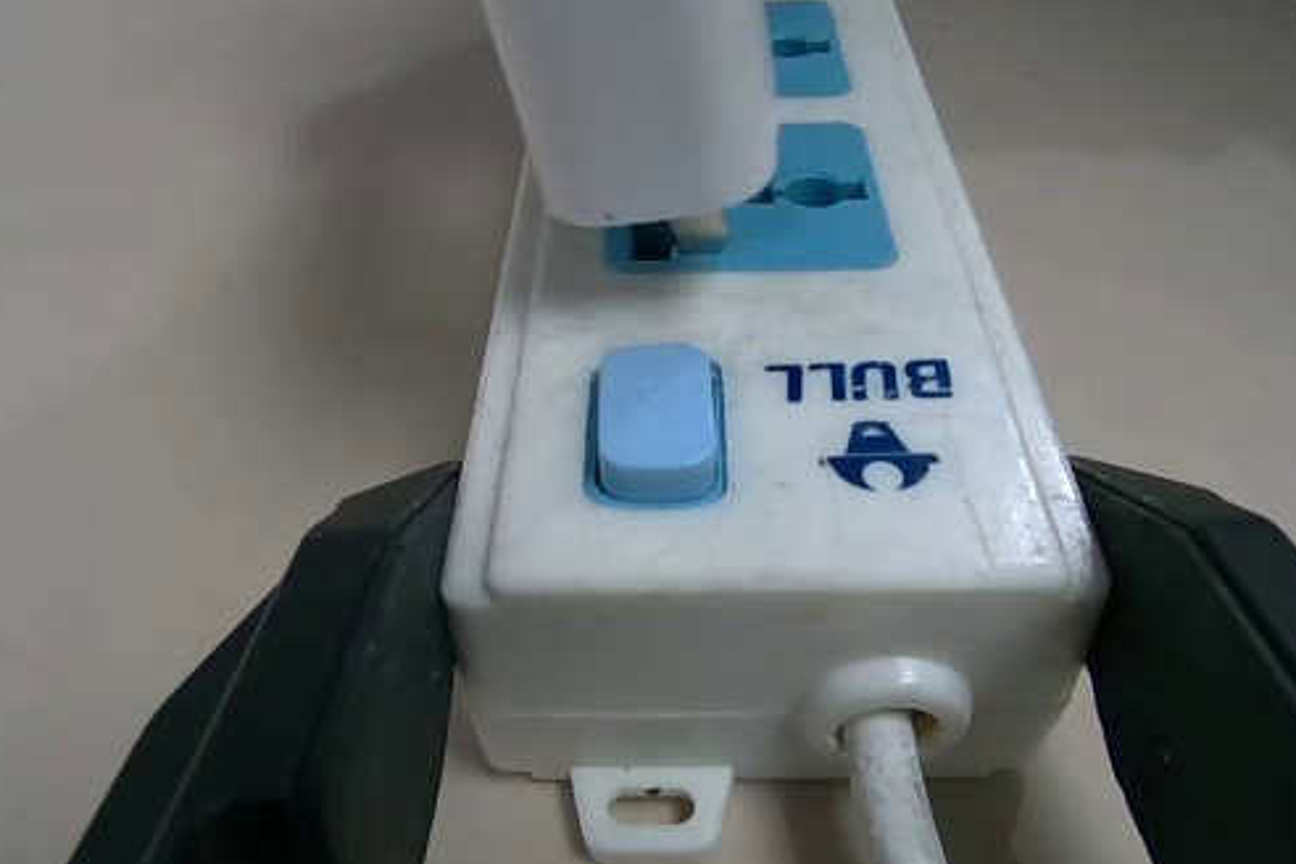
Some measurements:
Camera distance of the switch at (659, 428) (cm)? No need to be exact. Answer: About 9 cm
